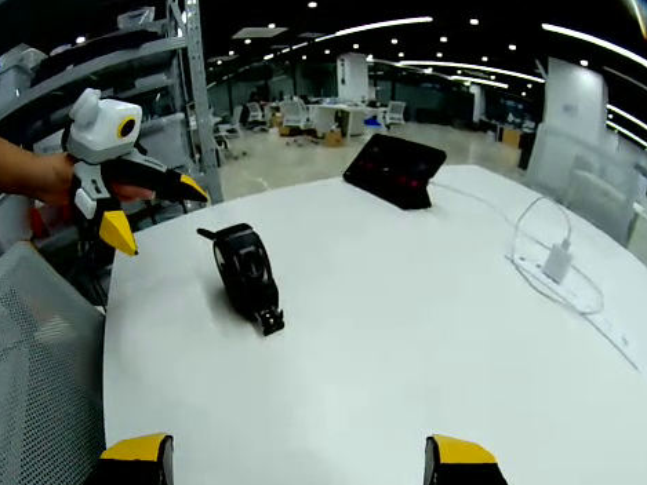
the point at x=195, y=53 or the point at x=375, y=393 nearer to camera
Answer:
the point at x=375, y=393
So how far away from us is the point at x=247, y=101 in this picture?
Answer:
roughly 5092 mm
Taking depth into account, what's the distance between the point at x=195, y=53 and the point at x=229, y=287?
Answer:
roughly 904 mm
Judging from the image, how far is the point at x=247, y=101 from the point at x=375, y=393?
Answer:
roughly 5867 mm
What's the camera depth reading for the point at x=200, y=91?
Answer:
roughly 862 mm
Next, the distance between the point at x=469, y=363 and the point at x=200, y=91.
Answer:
roughly 1059 mm
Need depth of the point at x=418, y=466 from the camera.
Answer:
roughly 158 mm
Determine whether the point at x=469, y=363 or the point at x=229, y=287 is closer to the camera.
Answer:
the point at x=469, y=363
